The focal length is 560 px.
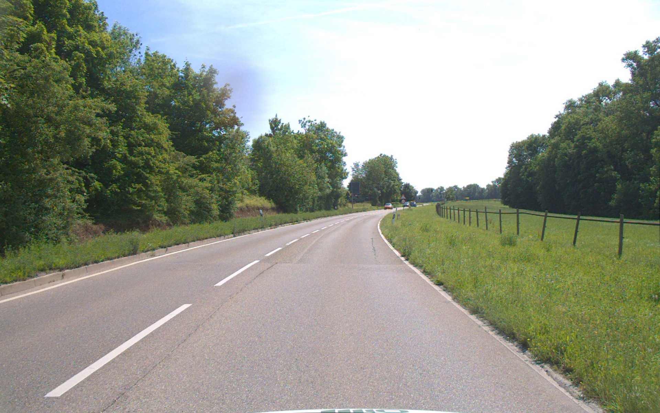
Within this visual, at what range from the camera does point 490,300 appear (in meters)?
7.61

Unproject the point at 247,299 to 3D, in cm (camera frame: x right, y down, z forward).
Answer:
(-137, 143, 870)

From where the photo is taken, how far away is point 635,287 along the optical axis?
9.79 metres

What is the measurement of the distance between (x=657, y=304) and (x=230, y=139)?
3509 centimetres

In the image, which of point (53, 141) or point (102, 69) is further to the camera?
point (102, 69)

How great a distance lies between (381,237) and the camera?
79.3ft

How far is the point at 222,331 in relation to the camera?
6487 mm

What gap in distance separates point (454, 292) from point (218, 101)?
35.9 meters

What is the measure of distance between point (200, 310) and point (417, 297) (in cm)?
347

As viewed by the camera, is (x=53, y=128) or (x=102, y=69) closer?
(x=53, y=128)

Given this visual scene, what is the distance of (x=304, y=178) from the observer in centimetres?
6369

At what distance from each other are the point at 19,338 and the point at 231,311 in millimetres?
2570

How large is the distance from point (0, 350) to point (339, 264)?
8.91 metres

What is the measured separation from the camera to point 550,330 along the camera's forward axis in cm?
591

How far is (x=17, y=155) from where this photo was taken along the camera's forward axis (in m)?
15.4

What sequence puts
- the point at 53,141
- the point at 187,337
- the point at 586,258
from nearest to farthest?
1. the point at 187,337
2. the point at 586,258
3. the point at 53,141

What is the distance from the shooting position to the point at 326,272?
12.1 metres

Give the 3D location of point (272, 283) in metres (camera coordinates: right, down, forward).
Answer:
(-1.19, 1.43, 10.41)

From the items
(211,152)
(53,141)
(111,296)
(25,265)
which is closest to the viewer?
(111,296)

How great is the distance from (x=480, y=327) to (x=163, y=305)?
4.56 meters

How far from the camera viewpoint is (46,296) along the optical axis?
9.02 meters

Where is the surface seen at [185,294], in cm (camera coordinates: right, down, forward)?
(-248, 144, 916)

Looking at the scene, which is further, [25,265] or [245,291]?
[25,265]
